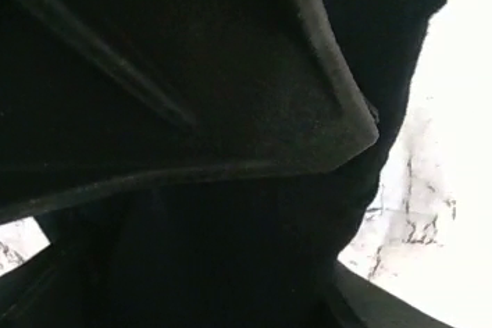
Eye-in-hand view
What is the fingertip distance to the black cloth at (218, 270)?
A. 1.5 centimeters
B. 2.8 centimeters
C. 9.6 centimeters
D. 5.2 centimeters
D.
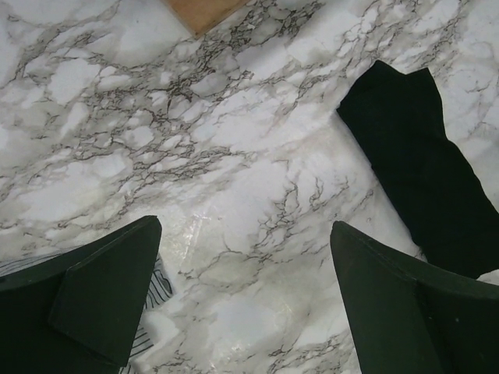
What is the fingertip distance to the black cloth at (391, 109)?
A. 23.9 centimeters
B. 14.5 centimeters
A.
